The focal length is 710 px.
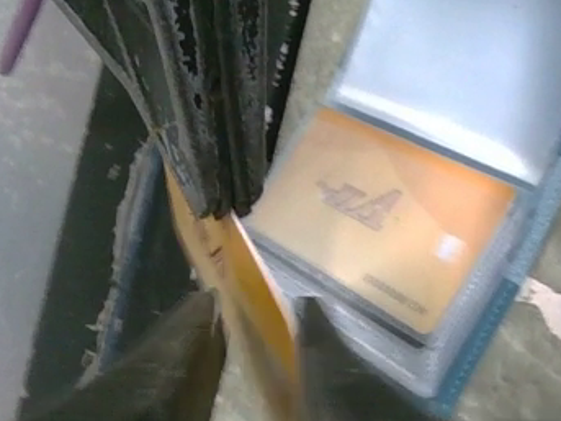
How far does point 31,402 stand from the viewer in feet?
1.17

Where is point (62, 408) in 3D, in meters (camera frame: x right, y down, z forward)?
(-0.027, 0.024, 0.087)

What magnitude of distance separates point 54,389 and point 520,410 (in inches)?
8.92

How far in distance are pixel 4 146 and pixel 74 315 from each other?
0.425ft

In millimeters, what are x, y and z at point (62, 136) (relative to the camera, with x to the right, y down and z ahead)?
(-118, -40, 385)

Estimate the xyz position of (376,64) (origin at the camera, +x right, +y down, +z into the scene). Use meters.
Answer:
(0.036, -0.054, 0.264)

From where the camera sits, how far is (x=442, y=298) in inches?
8.66

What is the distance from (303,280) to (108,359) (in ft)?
0.43

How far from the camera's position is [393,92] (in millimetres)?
258

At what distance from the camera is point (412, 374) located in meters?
0.23

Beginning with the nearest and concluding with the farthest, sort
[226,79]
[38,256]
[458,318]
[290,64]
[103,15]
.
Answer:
[226,79], [103,15], [458,318], [290,64], [38,256]

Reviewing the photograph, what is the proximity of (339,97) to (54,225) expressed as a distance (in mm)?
181

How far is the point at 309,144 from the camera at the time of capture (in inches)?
10.56

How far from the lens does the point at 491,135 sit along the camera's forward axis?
0.765ft

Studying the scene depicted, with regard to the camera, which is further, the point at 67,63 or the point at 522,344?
the point at 67,63

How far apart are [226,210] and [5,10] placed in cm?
38.4

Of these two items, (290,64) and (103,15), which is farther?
(290,64)

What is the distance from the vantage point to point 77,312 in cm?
34.8

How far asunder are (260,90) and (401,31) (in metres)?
0.15

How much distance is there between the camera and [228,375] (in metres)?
0.29

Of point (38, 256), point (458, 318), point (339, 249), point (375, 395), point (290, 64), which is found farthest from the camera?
point (38, 256)

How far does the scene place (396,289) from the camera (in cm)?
22.8

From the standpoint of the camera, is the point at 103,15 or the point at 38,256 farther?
the point at 38,256
